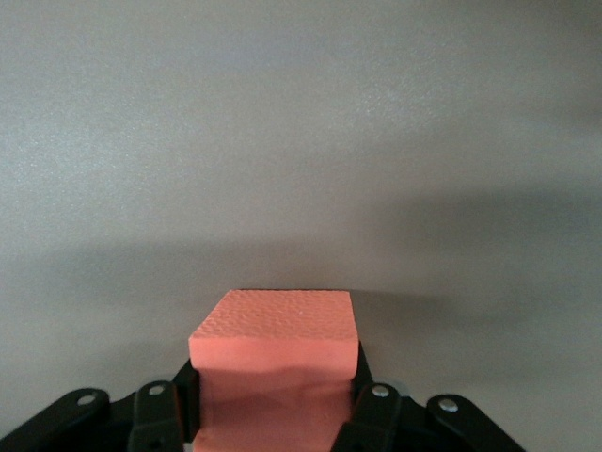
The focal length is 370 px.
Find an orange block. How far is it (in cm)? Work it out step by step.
Position in the image: (275, 352)
Opposite edges: (199, 371), (355, 371)
Apparent size = 355 - 199 = 156 px
Real size ≈ 5.6 cm
Depth = focal length × real size / apparent size = 370 × 5.6 / 156 = 13.3 cm
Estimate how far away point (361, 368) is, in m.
0.13
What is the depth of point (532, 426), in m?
0.19
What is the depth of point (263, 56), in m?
0.17
